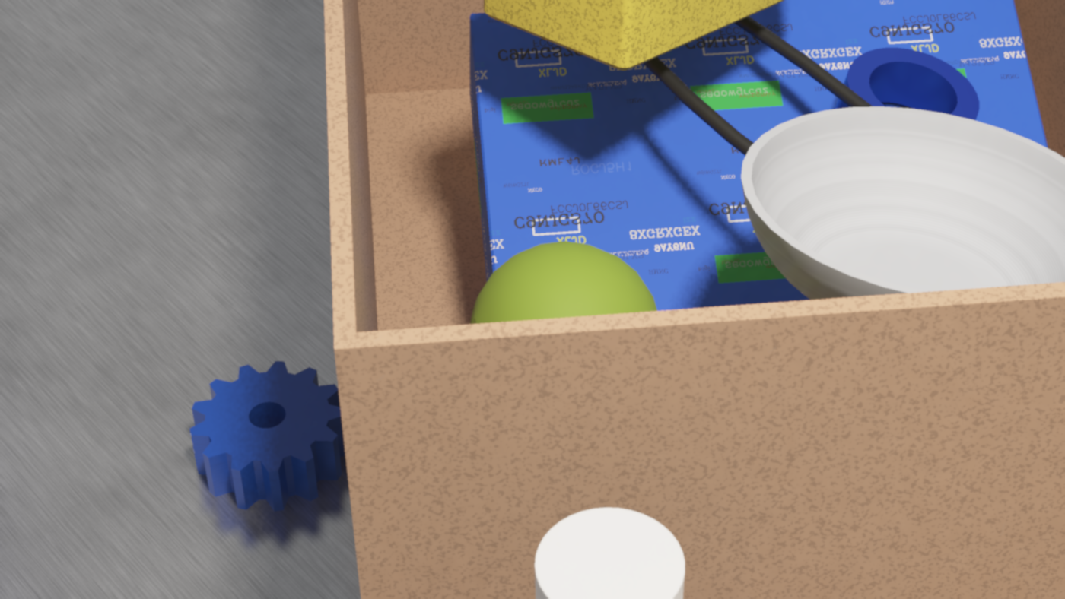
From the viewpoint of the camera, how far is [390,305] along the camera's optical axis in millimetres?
785

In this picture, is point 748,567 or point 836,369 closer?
point 836,369

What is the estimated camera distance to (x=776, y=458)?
493 millimetres

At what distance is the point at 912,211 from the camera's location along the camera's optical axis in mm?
616

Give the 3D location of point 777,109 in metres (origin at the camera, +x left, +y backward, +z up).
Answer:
(-0.089, -0.714, 0.070)

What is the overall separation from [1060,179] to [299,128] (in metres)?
0.389

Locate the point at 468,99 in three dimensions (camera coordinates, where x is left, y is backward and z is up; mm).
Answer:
(29, -887, 91)

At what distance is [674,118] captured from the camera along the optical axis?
711 mm

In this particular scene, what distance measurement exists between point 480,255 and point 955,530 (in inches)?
12.90

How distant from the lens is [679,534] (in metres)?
0.510

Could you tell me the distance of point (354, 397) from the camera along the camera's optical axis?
0.465 meters

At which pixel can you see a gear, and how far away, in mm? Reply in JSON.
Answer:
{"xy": [268, 435], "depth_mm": 708}

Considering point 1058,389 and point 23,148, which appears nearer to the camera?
point 1058,389

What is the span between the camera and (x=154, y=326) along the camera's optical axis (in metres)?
0.782

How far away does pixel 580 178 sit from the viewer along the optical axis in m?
0.700

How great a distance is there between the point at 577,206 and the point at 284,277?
6.39 inches

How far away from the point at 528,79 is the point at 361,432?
27.2 centimetres

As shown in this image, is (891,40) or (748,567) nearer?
(748,567)
